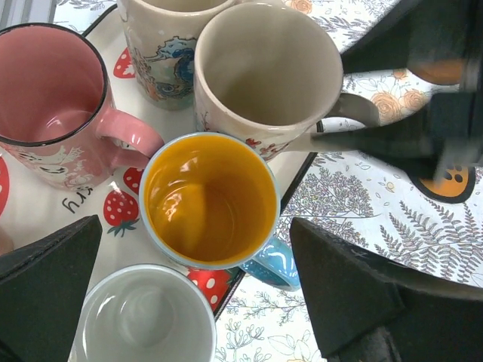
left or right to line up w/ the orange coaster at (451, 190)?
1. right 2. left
1
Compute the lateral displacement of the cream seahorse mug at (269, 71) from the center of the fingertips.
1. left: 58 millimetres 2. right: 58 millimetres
2
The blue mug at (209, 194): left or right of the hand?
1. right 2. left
1
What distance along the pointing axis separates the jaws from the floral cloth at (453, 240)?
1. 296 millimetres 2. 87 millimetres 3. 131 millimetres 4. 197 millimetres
2
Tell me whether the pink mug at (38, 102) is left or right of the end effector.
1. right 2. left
2
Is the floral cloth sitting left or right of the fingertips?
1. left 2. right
2
